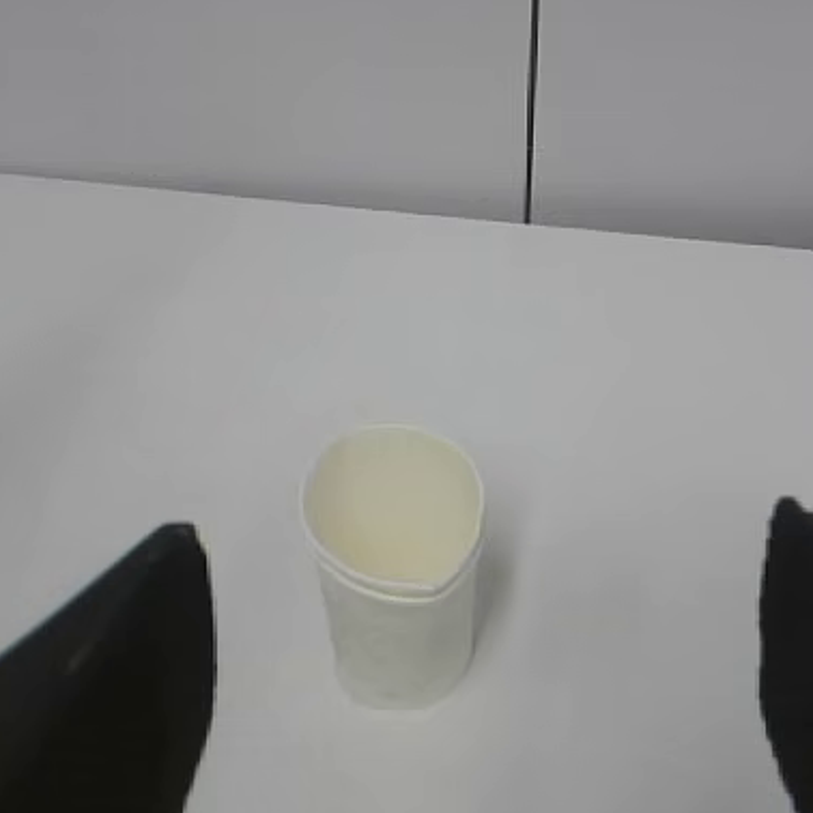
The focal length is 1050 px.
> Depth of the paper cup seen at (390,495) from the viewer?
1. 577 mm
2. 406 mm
2
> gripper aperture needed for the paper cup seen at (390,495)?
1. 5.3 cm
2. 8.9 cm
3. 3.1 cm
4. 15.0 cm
1
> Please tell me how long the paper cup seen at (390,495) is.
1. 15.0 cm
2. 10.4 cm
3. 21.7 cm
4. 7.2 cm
2
